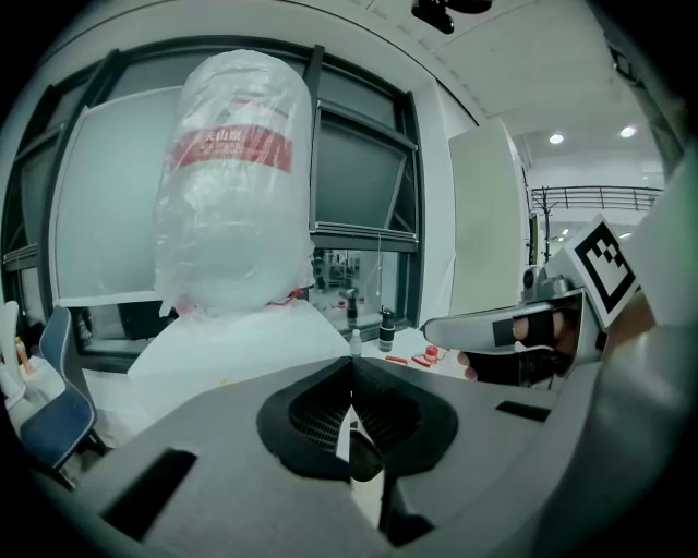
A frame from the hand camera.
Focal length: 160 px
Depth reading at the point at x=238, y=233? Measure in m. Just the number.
0.171
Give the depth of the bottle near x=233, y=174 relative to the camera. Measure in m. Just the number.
0.153
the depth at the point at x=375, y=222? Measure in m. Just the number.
1.303
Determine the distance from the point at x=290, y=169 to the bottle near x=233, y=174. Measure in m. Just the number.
0.086
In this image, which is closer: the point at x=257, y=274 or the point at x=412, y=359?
point at x=257, y=274
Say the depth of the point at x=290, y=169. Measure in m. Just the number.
0.211
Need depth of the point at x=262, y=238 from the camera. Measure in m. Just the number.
0.194
